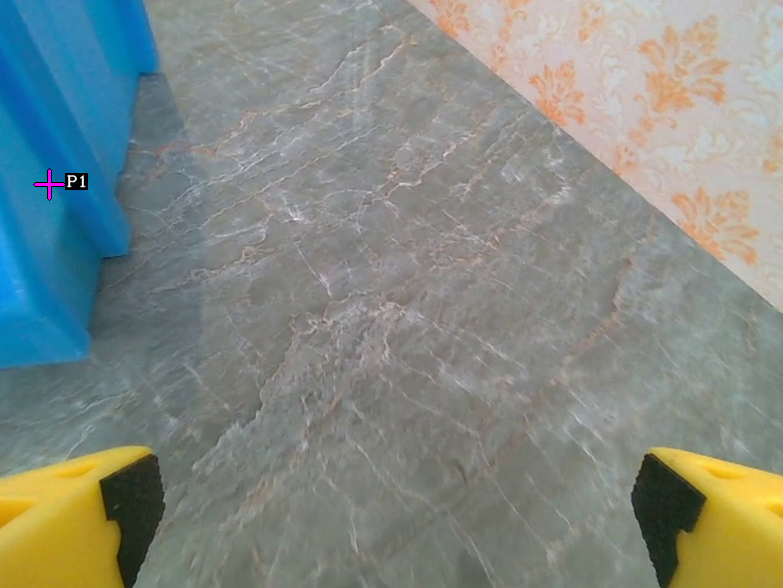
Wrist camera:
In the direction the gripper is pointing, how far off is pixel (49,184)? 8 cm.
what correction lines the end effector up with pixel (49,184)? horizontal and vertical 11 cm to the left / 4 cm up.
